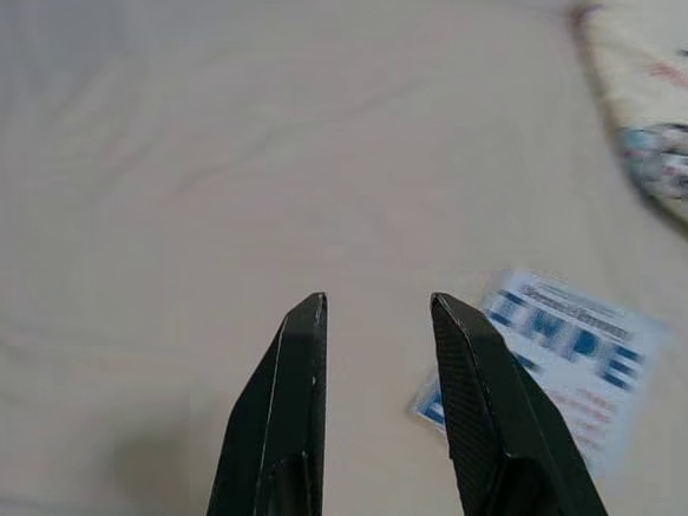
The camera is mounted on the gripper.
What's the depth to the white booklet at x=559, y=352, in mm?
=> 433
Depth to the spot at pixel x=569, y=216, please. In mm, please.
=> 561
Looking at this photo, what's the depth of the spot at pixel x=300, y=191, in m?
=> 0.515
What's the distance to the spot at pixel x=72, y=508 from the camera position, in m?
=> 0.333
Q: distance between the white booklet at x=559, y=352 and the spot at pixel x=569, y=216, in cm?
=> 19.7
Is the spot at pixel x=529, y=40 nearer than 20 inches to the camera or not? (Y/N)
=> N.
